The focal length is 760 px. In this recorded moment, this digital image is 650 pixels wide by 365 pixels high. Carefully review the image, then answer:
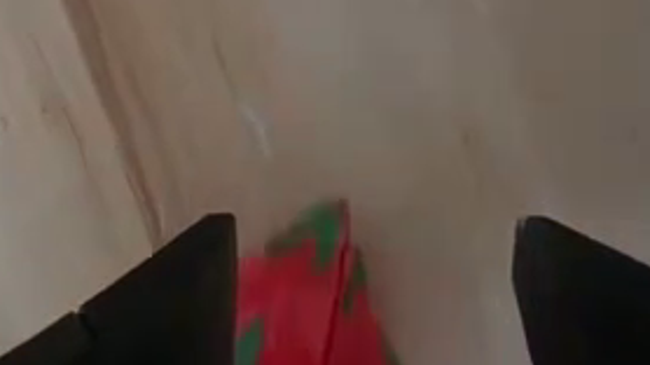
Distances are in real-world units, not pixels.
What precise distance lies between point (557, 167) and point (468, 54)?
0.100ft

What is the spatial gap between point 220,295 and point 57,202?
0.354 ft

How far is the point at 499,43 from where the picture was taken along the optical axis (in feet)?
0.52

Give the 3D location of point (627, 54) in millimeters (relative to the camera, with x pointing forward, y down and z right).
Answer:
(155, -26, 62)

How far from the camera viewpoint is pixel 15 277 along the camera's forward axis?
192mm

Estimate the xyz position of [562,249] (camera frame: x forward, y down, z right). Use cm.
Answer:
(9.5, 0.8, 2.9)

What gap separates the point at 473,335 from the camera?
6.81 inches

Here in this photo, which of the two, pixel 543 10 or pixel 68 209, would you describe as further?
pixel 68 209

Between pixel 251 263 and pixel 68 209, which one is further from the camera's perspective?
pixel 68 209

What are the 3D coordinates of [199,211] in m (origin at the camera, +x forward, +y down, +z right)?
(0.179, 0.007, -0.030)

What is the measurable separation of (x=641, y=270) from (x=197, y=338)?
0.05 m

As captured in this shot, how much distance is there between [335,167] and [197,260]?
0.09 meters

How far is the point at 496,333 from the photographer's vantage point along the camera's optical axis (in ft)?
0.56

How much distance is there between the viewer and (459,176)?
166 mm

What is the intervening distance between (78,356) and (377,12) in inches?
4.50

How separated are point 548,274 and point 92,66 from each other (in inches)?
4.82

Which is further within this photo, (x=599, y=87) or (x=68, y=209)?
(x=68, y=209)

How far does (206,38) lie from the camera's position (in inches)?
6.72

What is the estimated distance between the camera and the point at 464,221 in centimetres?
16.8

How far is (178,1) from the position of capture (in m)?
0.17

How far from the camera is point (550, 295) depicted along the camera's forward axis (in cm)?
9.6
